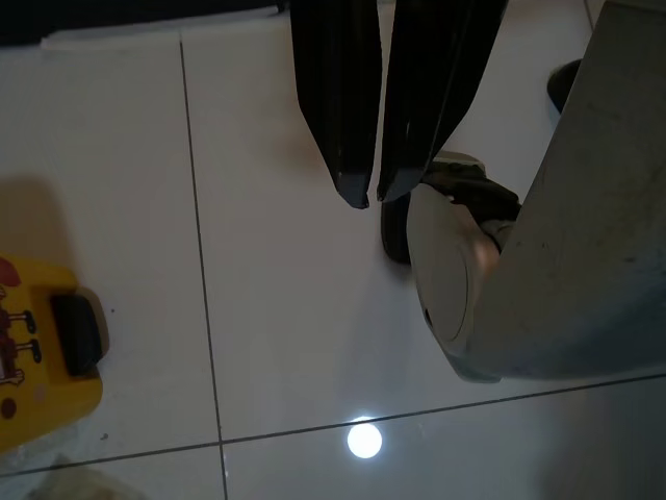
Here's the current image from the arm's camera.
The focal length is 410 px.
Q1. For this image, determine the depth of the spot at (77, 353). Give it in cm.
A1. 46.1 centimeters.

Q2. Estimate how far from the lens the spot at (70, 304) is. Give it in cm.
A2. 46.9 centimeters.

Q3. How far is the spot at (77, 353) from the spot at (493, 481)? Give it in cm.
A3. 52.5 centimeters.

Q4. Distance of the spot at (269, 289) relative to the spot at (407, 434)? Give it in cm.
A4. 25.6 centimeters.

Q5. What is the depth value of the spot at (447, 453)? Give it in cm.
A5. 52.0 centimeters.

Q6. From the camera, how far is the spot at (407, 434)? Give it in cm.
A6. 52.1 centimeters.

